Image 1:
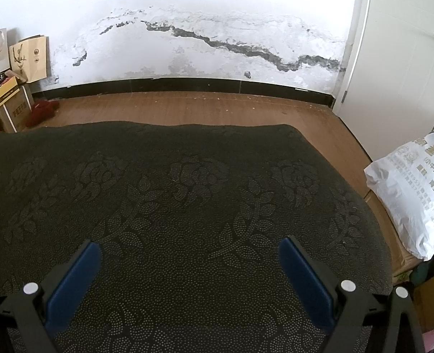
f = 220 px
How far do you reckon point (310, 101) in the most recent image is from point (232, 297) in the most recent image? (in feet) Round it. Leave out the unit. 6
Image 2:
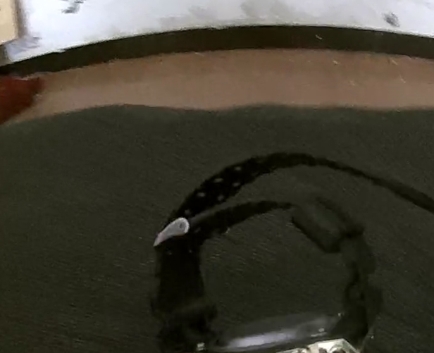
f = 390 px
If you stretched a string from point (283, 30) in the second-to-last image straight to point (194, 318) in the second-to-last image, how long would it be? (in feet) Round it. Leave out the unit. 5
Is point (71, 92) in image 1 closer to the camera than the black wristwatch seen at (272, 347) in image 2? no
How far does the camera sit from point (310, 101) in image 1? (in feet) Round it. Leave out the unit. 5
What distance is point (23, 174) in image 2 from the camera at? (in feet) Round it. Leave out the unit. 1
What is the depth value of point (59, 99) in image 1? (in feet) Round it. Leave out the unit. 4
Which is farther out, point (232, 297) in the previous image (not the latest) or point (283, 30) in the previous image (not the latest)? point (283, 30) in the previous image (not the latest)
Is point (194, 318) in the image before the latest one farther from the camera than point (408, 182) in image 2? no
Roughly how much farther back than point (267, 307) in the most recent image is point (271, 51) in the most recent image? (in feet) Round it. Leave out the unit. 4
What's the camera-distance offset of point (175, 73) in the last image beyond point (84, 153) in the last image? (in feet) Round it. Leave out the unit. 4
